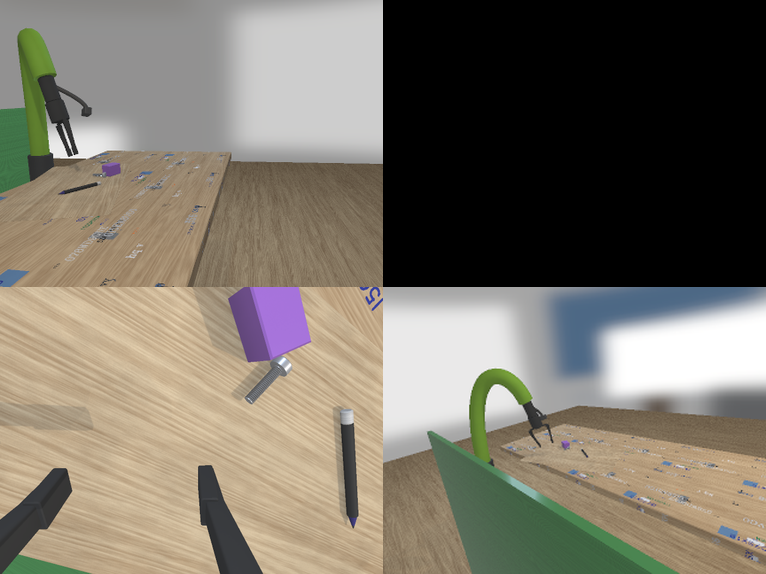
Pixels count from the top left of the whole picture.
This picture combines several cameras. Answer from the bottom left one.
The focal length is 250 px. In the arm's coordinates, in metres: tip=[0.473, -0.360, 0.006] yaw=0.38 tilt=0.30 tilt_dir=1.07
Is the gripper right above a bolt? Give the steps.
Bolt: at (276, 370)
Going straight down, the gripper lands at: (130, 446)
Error right in the image ≈ 0.104 m
Error up in the image ≈ 0.051 m
Image right, in the arm's axes = (cos(yaw), sin(yaw)) = (cos(0.38), sin(0.38)) = (0.929, 0.371)
Image up, in the arm's axes = (-sin(yaw), cos(yaw)) = (-0.371, 0.929)
Move = error right × image right + error up × image up = 0.104 × (0.929, 0.371) + 0.051 × (-0.371, 0.929) = (0.078, 0.086) m
New position = tip + move = (0.473, -0.360) + (0.078, 0.086) = (0.551, -0.274) m
Distance to move = √(0.078² + 0.086²) = 0.116 m
Lined up (within 0.02 m)? 0.116 ≥ 0.02, so no
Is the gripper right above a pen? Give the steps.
Pen: at (349, 464)
Going straight down, the gripper lands at: (130, 446)
Error right in the image ≈ 0.184 m
Error up in the image ≈ -0.028 m
Image right, in the arm's axes = (cos(yaw), sin(yaw)) = (cos(0.38), sin(0.38)) = (0.929, 0.371)
Image up, in the arm's axes = (-sin(yaw), cos(yaw)) = (-0.371, 0.929)
Move = error right × image right + error up × image up = 0.184 × (0.929, 0.371) + (-0.028) × (-0.371, 0.929) = (0.181, 0.042) m
New position = tip + move = (0.473, -0.360) + (0.181, 0.042) = (0.654, -0.318) m
Distance to move = √(0.181² + 0.042²) = 0.186 m
Lined up (within 0.02 m)? 0.186 ≥ 0.02, so no
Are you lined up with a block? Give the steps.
Block: at (269, 321)
Going straight down, the gripper lands at: (130, 446)
Error right in the image ≈ 0.084 m
Error up in the image ≈ 0.080 m
Image right, in the arm's axes = (cos(yaw), sin(yaw)) = (cos(0.38), sin(0.38)) = (0.929, 0.371)
Image up, in the arm's axes = (-sin(yaw), cos(yaw)) = (-0.371, 0.929)
Move = error right × image right + error up × image up = 0.084 × (0.929, 0.371) + 0.080 × (-0.371, 0.929) = (0.048, 0.105) m
New position = tip + move = (0.473, -0.360) + (0.048, 0.105) = (0.521, -0.255) m
Distance to move = √(0.048² + 0.105²) = 0.115 m
Lined up (within 0.02 m)? 0.115 ≥ 0.02, so no
